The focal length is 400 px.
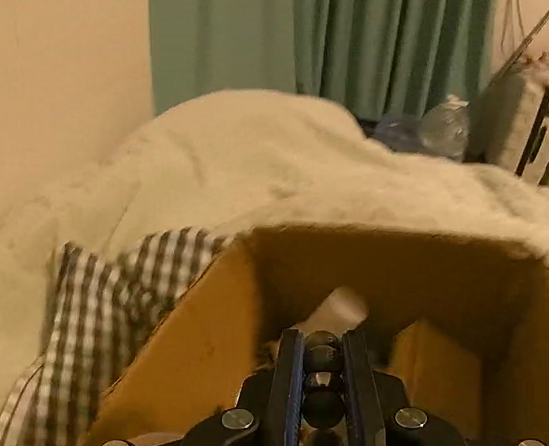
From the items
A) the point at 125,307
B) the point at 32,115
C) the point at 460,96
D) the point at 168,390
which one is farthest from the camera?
the point at 460,96

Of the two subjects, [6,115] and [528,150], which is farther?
[528,150]

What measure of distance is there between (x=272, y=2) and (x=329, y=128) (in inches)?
37.00

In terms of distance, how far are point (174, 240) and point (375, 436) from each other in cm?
33.4

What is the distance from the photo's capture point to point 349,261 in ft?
0.88

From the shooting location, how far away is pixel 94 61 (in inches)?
21.15

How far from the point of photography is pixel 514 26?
1.62 m

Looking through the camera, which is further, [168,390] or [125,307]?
[125,307]

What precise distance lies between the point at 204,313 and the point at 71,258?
0.20m

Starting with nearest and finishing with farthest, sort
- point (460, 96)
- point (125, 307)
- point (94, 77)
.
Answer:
point (125, 307), point (94, 77), point (460, 96)

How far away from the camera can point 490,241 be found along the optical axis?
22.7 centimetres

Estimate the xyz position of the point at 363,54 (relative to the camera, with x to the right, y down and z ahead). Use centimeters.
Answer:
(45.2, -90.5, 196.3)

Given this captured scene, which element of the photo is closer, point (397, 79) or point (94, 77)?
point (94, 77)

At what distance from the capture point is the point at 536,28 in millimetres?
1557

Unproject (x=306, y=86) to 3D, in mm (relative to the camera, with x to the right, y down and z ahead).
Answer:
(141, -647, 1809)

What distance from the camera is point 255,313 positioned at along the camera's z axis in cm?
29.7

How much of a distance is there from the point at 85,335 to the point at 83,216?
0.518 ft

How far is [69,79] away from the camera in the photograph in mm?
500

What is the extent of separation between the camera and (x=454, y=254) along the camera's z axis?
0.779 feet

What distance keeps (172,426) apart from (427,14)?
2.11 m

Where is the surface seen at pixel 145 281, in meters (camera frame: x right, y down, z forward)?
(-0.125, 0.055, 0.370)

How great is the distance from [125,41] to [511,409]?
700 mm

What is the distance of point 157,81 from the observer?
3.014ft
